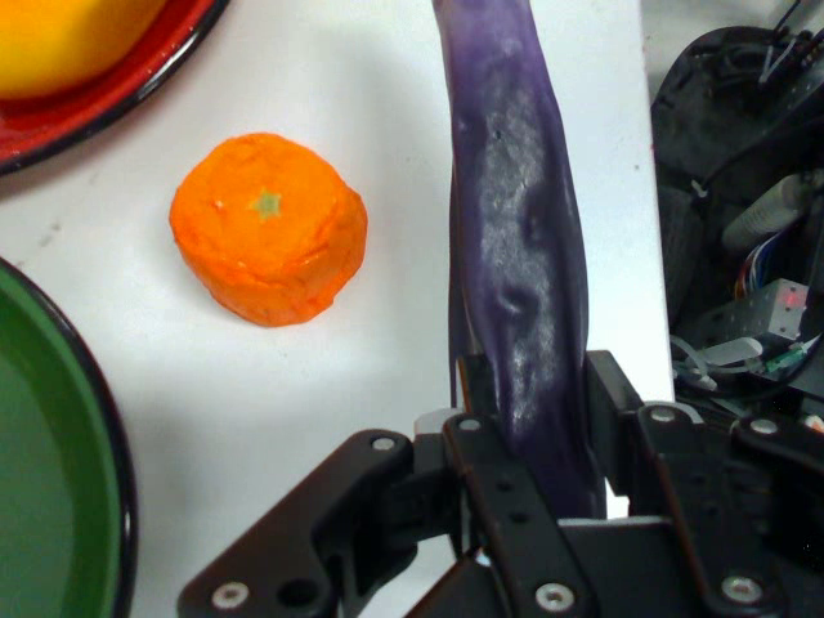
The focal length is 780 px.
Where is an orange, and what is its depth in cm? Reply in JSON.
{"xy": [271, 227], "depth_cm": 23.6}
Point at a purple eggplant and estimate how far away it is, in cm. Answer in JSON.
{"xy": [515, 246], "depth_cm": 19.5}
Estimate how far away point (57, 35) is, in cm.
25.4
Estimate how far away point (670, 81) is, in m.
0.76
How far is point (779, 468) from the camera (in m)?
0.14
